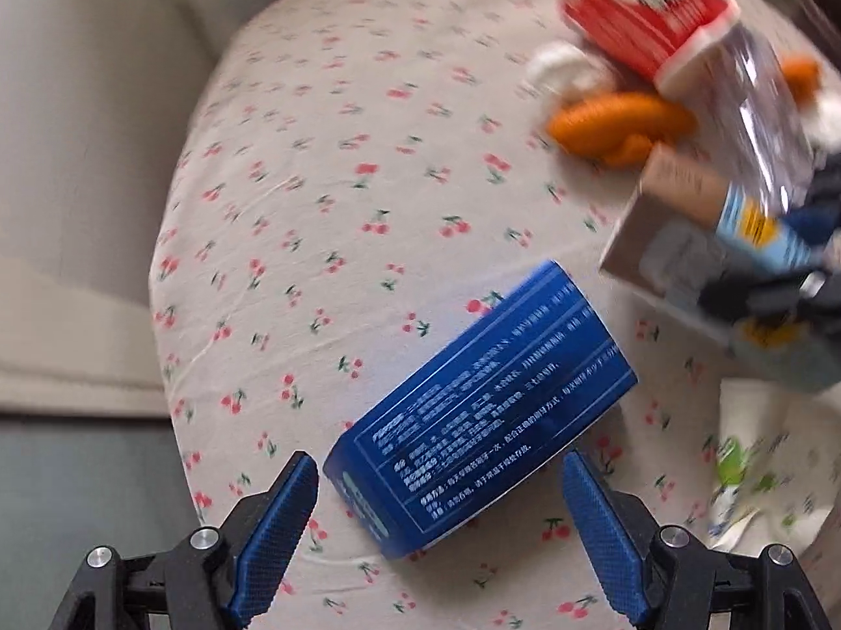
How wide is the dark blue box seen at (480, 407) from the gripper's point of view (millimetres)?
Approximately 56 millimetres.
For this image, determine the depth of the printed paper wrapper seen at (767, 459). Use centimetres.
12 centimetres.
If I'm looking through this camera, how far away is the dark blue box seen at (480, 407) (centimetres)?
Approximately 14 centimetres.
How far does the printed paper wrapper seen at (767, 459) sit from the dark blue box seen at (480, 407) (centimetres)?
About 13 centimetres, straight-line.
